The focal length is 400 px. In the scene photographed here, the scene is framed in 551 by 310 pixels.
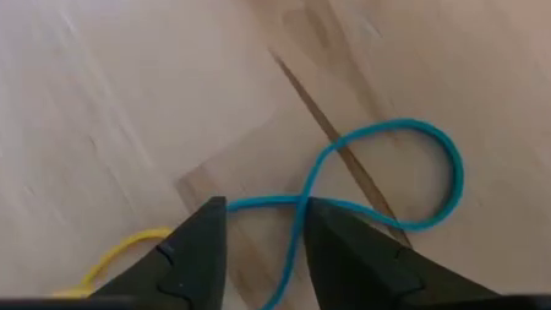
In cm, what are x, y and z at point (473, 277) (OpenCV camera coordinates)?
(4.8, 3.0, 10.3)

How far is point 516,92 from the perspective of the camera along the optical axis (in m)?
0.103

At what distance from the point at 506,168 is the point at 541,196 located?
0.010 metres

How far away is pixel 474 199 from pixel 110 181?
9.5cm

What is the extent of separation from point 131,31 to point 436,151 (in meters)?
0.087

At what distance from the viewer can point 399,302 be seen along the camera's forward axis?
63 millimetres

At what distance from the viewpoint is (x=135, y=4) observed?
0.356 ft

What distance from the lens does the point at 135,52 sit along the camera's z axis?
10.9 cm

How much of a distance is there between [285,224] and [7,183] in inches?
3.25

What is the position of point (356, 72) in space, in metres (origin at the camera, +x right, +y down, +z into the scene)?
(0.021, -0.021, 0.105)

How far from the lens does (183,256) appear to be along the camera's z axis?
0.070 m

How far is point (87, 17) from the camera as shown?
109 mm

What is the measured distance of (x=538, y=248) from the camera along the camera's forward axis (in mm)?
102

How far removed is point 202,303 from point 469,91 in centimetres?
8.1

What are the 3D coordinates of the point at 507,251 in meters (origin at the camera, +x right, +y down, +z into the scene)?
(0.056, 0.023, 0.102)

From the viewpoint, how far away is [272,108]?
0.348 ft

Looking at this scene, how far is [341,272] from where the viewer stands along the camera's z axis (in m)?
0.084

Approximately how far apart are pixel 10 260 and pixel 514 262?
0.447 ft
